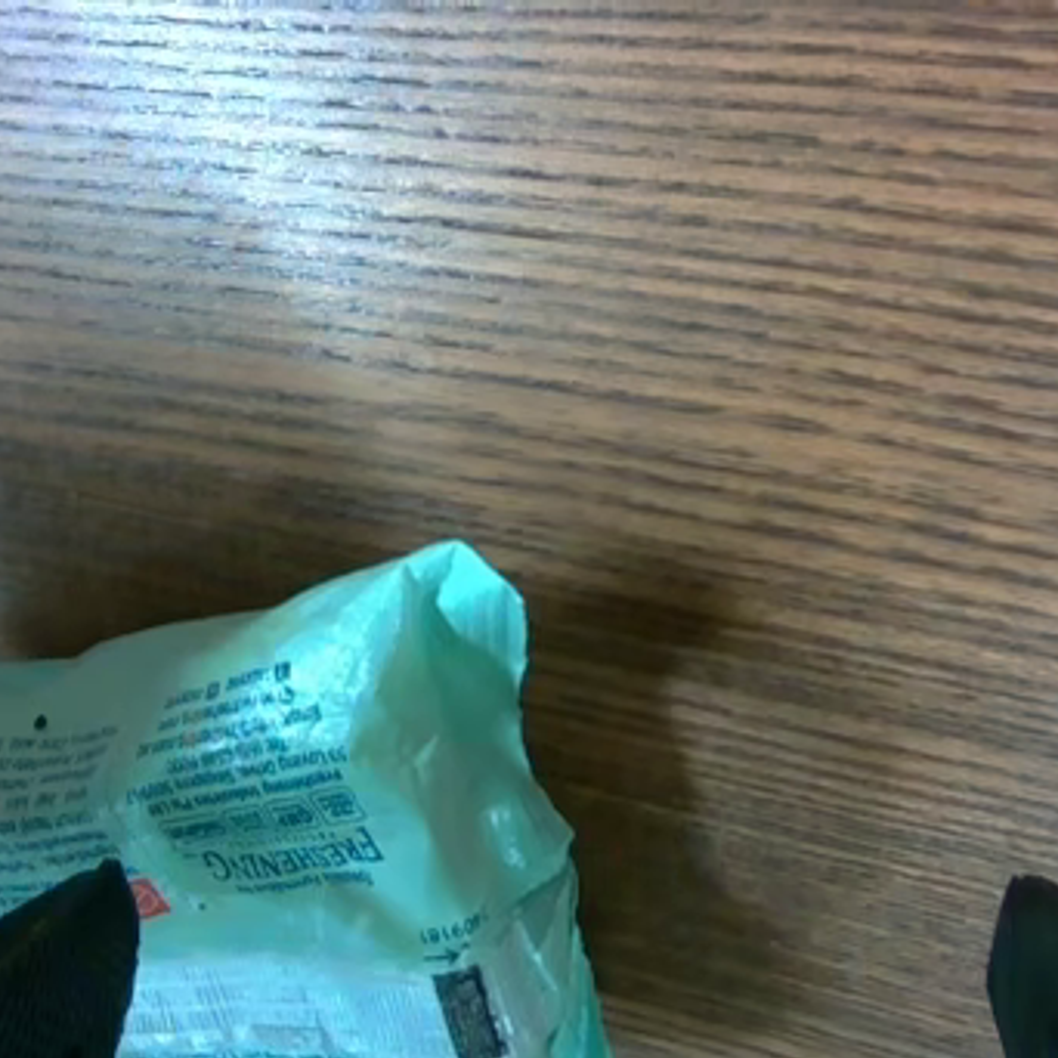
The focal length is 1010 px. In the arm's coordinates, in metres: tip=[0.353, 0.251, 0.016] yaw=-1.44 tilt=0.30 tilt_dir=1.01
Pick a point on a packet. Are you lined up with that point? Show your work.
Packet: at (273, 753)
Spot straight below the gripper: (560, 923)
Offset right in the picture: about -0.024 m
Offset up in the picture: about 0.018 m
Picture right, in the arm's axes = (cos(yaw), sin(yaw)) = (cos(-1.44), sin(-1.44)) = (0.130, -0.991)
Picture up, in the arm's axes = (-sin(yaw), cos(yaw)) = (0.991, 0.130)
Move = offset right * picture right + offset up * picture up = -0.024 * (0.130, -0.991) + 0.018 * (0.991, 0.130) = (0.015, 0.026) m
New position = tip + move = (0.353, 0.251) + (0.015, 0.026) = (0.368, 0.277) m
Distance to move = sqrt(0.015^2 + 0.026^2) = 0.030 m
Lined up (within 0.02 m)? 0.030 >= 0.02, so no
